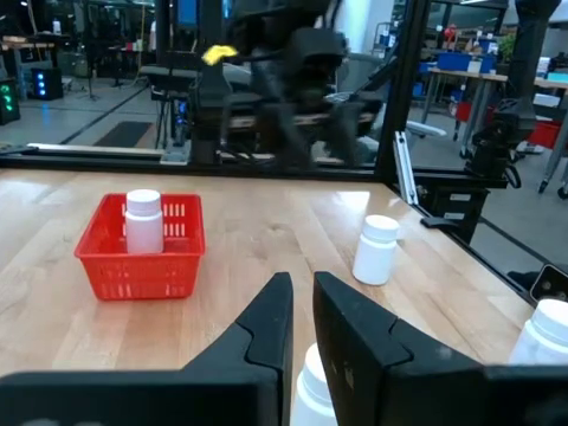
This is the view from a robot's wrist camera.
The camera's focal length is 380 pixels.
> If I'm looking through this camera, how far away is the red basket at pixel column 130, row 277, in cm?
35.3 cm
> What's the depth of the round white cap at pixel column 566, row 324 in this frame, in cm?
27.1 cm
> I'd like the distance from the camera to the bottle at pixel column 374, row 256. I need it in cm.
41.5 cm
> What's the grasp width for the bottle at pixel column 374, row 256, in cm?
3.7 cm
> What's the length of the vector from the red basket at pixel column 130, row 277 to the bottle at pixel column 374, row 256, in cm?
25.1 cm
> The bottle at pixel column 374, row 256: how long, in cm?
7.7 cm
